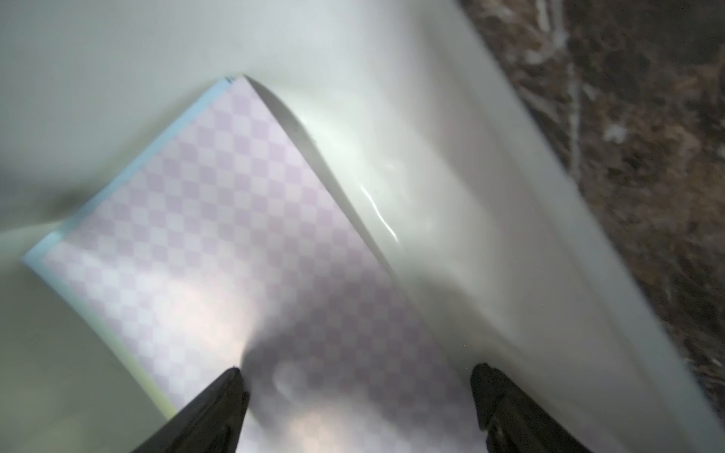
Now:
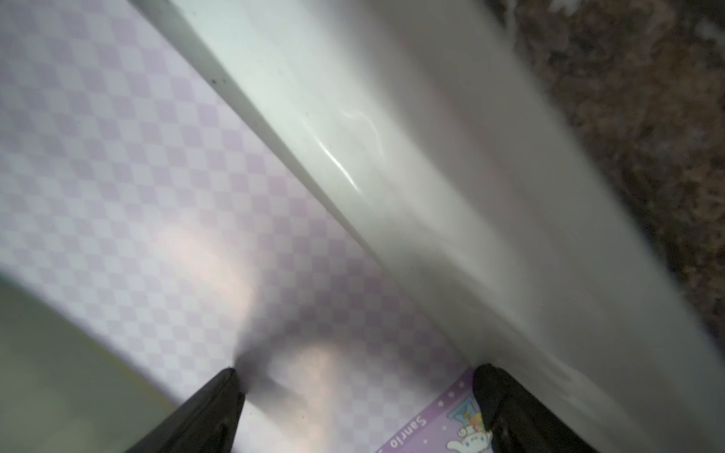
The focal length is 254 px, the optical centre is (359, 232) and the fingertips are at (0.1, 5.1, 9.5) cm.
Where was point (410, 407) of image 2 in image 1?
out of view
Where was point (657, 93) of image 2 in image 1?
[696, 197]
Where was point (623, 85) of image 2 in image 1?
[668, 192]
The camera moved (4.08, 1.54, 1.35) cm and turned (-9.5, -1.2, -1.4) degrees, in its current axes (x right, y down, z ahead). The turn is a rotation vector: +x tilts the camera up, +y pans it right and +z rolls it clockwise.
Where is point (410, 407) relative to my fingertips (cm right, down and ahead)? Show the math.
Match in image 1: out of view, so can't triangulate
Depth: about 10.4 cm
Right of the camera: about 2.1 cm
Down from the camera: about 6.7 cm
From the fingertips = (right, down, depth) - fingertips = (2.1, 6.7, 10.4) - (0.1, 5.1, 9.5) = (2.0, 1.6, 0.9) cm
Between the fingers? no
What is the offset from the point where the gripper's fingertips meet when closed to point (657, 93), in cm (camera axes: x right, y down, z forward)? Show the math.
Match in image 1: (696, 197)
Lens distortion: small
With the camera's turn undone = (696, 197) rotated by (9.5, 1.2, 1.4) degrees = (725, 160)
Disparity in x = 725 - 657 = 68 px
Pixels from centre = 725 - 359 = 366 px
Depth = (focal length * move right - pixels from centre * move ahead) / disparity = (254 * 4.08 - 366 * 1.35) / 68 = (1036.32 - 494.1) / 68 = 542.22 / 68 = 8.0 cm
Right of the camera: about 9.5 cm
Down from the camera: about -4.1 cm
From the fingertips = (right, down, depth) - fingertips = (9.5, -4.1, 8.0) - (0.1, 5.1, 9.5) = (9.4, -9.2, -1.5) cm
Between the fingers? no
